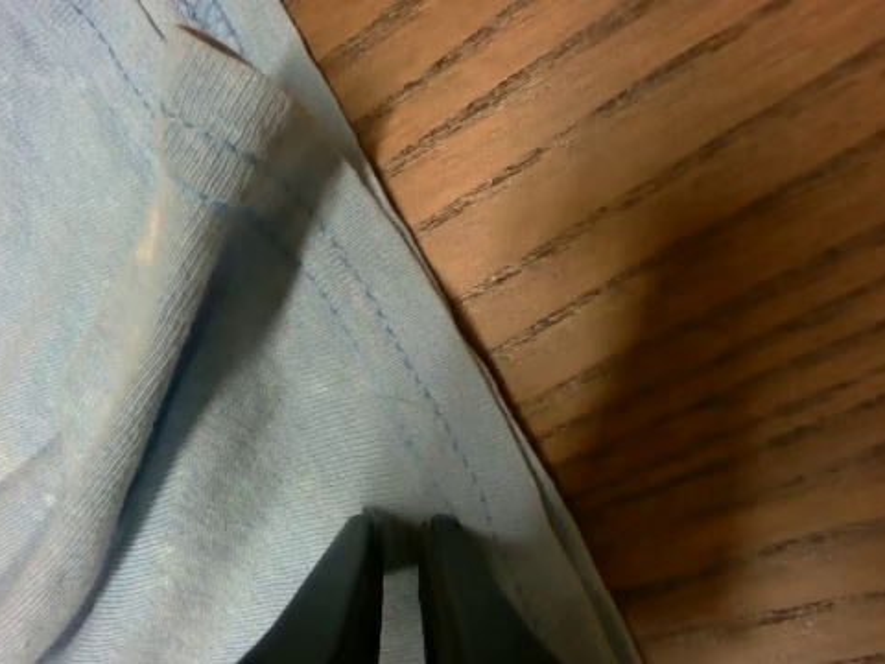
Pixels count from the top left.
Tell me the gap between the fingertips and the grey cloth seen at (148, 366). ~0.051 m
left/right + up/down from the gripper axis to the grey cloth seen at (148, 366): left: 0.042 m, then up: 0.023 m
